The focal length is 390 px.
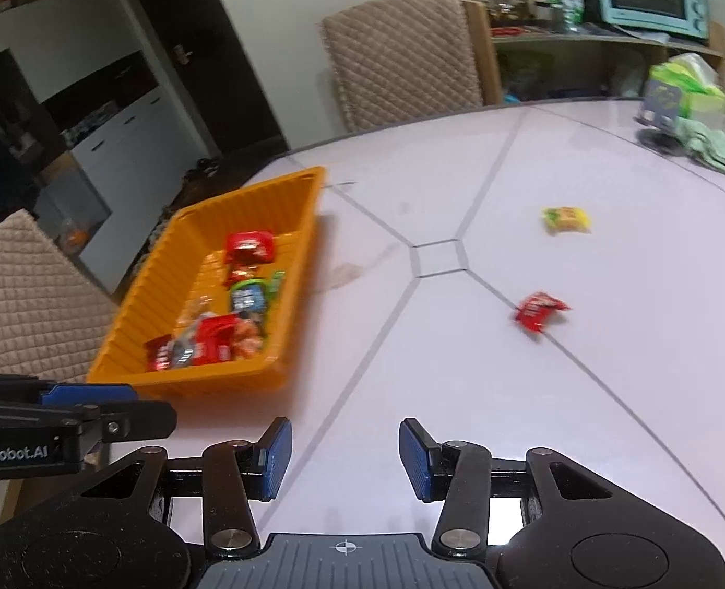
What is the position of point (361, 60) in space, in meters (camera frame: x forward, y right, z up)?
(1.046, 0.006, 0.721)

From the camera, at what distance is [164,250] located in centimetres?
42.8

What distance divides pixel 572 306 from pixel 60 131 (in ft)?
8.60

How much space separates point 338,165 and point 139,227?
7.084ft

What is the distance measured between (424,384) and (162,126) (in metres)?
3.02

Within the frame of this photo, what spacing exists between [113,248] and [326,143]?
75.78 inches

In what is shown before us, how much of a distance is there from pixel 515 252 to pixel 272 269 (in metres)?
0.26

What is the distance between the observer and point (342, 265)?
403mm

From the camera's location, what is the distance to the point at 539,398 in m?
0.24

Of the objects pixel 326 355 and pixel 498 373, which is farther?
pixel 326 355

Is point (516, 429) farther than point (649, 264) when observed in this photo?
No

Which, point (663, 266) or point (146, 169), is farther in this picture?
point (146, 169)

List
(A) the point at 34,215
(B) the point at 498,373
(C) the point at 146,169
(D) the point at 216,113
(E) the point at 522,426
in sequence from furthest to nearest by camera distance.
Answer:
(D) the point at 216,113 > (C) the point at 146,169 > (A) the point at 34,215 > (B) the point at 498,373 > (E) the point at 522,426

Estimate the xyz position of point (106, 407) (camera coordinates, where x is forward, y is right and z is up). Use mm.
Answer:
(138, -112, -47)

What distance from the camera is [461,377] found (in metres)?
0.28

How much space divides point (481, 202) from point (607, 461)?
11.89 inches

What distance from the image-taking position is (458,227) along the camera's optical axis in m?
0.40

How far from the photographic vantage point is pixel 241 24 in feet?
3.71

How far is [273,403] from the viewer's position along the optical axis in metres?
0.31

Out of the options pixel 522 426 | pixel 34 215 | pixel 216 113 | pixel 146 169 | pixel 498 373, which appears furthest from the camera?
pixel 216 113

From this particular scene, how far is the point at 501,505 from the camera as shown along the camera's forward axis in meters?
0.19

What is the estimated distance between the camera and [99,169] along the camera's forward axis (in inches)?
73.83

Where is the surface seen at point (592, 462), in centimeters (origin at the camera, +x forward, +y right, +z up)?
(20.2, 14.9, -10.3)
